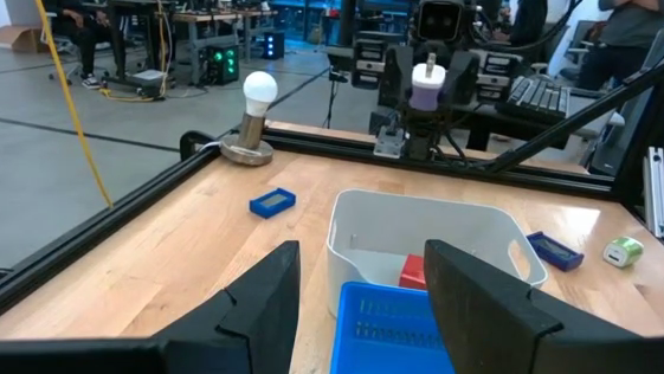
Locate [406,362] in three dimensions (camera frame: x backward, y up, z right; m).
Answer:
(-0.330, -0.151, 0.064)

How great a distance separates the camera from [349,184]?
64.6 cm

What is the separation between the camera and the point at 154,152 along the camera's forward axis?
278.2 cm

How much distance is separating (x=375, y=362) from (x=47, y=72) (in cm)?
581.6

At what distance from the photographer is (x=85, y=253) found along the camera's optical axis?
1.394 feet

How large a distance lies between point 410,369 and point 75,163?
110.91 inches

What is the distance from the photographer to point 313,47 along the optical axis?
534.7cm

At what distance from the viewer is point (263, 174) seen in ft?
2.140

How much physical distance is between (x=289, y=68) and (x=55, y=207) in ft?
12.740

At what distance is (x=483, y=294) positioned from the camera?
73 millimetres

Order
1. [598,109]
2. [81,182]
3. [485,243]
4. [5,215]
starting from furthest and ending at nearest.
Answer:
[81,182] > [5,215] > [598,109] > [485,243]

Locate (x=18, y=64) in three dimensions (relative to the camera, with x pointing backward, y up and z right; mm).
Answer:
(-4867, 1597, -4089)

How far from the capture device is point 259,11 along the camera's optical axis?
4.869m

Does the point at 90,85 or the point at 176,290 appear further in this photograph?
the point at 90,85

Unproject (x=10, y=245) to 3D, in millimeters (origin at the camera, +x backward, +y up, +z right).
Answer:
(-1689, -265, -1457)

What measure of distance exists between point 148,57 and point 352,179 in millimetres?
4320

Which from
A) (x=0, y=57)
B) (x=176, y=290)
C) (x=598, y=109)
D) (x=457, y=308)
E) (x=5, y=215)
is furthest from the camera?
(x=0, y=57)

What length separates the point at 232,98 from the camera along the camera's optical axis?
166.96 inches

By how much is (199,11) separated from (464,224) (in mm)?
4675

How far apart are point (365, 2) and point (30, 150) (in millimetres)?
2725

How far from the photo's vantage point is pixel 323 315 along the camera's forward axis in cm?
37.6

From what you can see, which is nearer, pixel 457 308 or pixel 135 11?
pixel 457 308

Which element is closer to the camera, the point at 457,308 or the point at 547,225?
the point at 457,308
